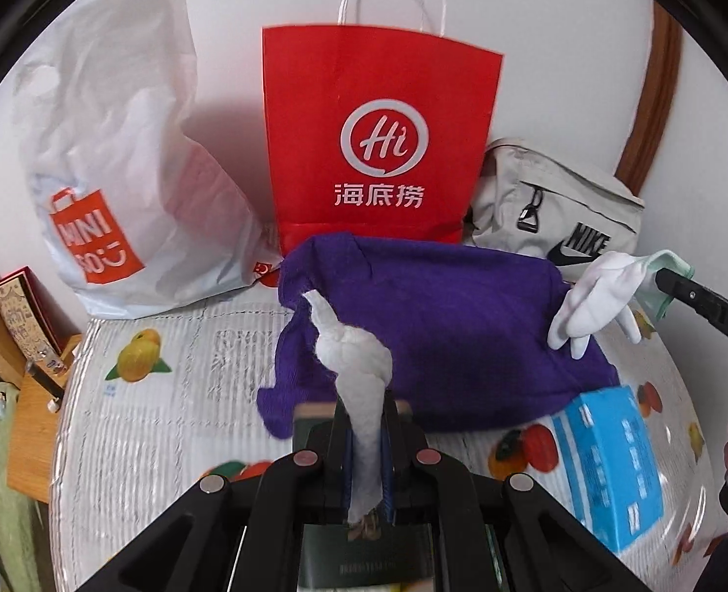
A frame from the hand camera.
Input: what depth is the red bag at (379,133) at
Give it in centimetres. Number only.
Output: 26.1
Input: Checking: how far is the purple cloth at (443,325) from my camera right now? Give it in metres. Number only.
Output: 0.309
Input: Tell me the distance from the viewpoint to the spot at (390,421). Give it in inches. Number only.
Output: 3.5
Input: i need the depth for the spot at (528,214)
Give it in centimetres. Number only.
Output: 34.9
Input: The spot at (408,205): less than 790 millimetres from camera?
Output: yep
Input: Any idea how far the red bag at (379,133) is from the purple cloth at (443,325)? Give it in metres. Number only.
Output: 0.205
